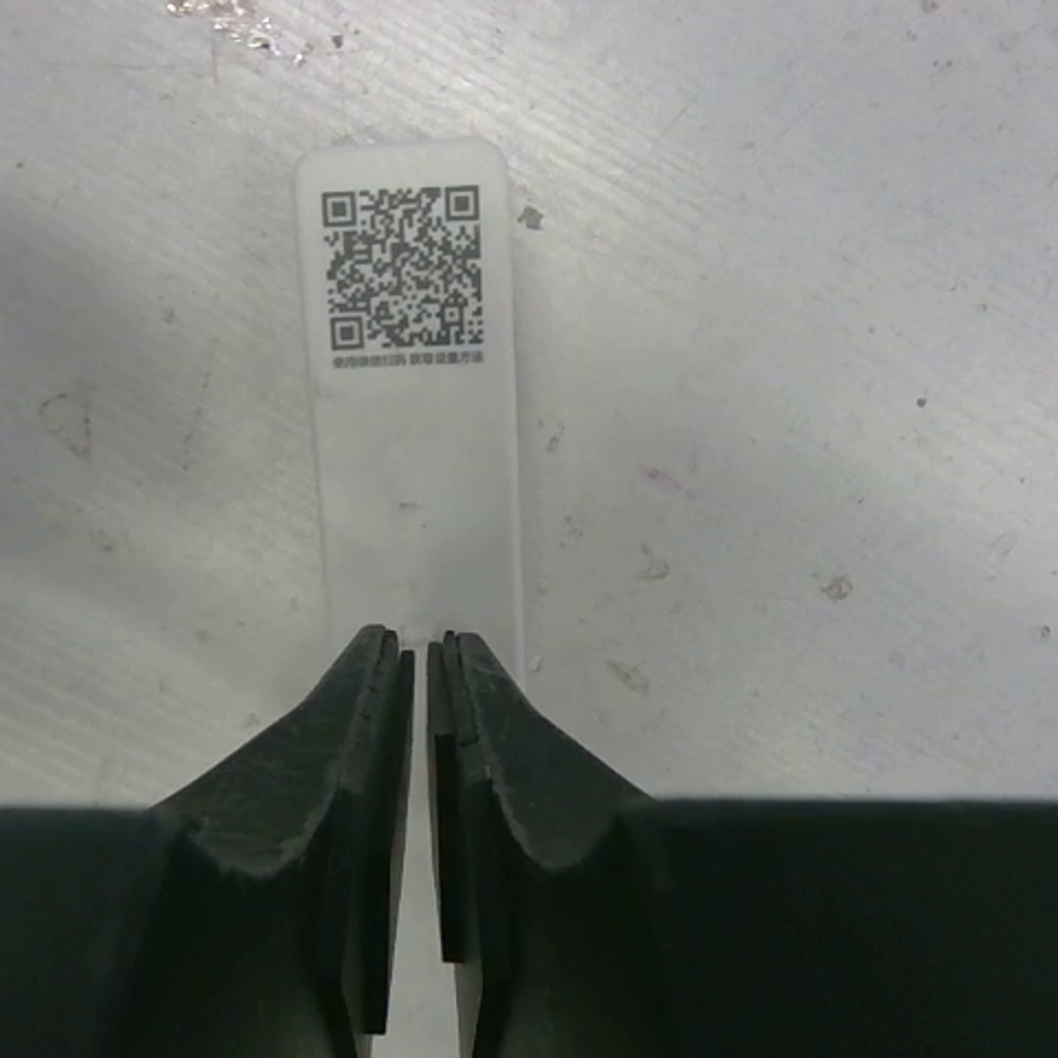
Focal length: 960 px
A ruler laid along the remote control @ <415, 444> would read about 8.3cm.
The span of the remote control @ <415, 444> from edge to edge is 3.4cm.
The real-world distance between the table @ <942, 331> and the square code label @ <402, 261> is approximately 10.2cm.
